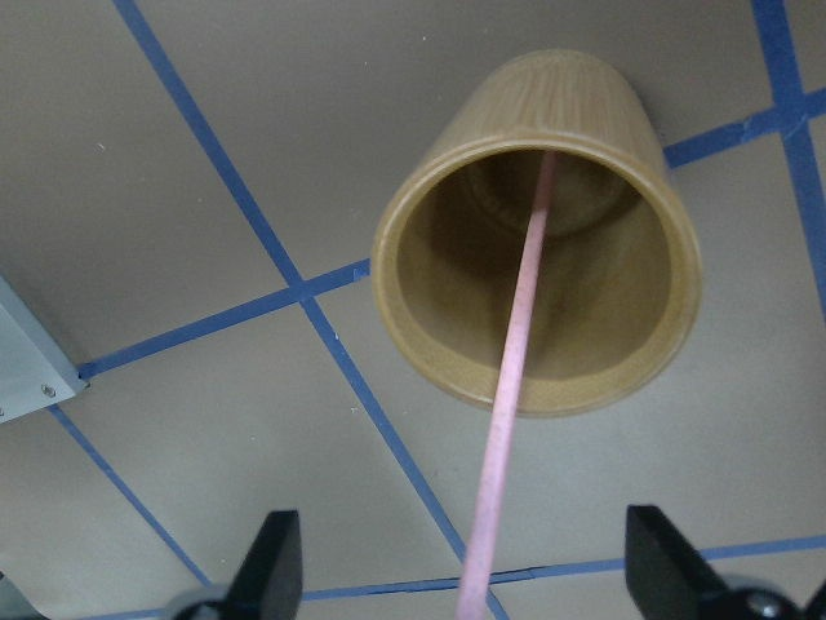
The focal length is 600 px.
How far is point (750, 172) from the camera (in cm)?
24.0
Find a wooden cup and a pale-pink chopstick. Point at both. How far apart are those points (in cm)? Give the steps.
Wooden cup: pixel (617, 296), depth ~ 19.1 cm
Pale-pink chopstick: pixel (497, 452), depth ~ 15.6 cm
Gap in the image plane ~ 6.0 cm
Depth gap = 19.1 - 15.6 = 3.5 cm
Total distance = sqrt(gap in the image plane**2 + depth gap**2) = sqrt(6.0**2 + 3.5**2) = 6.9 cm
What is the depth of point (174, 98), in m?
0.285
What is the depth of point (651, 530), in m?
0.133
